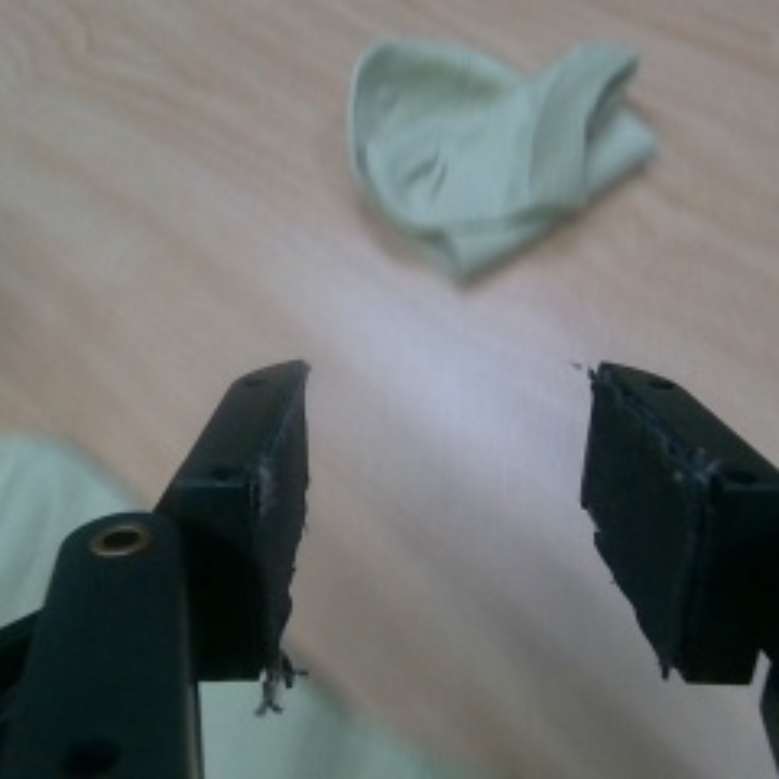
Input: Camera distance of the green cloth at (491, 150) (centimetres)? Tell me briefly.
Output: The green cloth at (491, 150) is at a depth of 22.6 cm.
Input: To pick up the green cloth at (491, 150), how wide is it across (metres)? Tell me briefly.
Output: The span of the green cloth at (491, 150) from edge to edge is 0.097 m.
